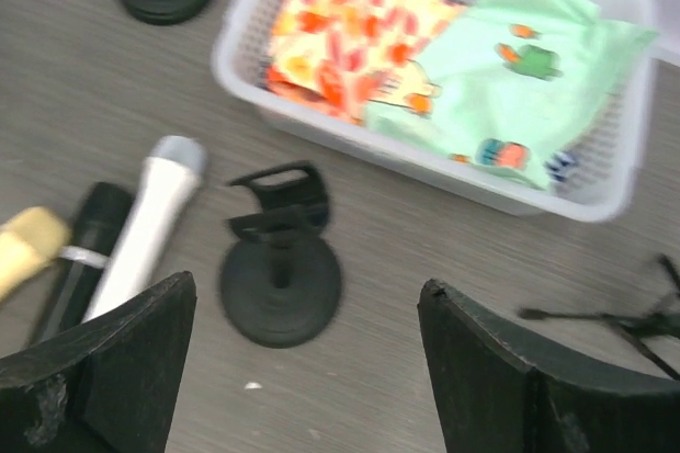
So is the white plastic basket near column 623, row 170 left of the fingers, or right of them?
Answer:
Right
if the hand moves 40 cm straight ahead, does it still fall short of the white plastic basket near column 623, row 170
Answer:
No
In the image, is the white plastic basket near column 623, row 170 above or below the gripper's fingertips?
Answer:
Above
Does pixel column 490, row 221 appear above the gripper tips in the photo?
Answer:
Yes
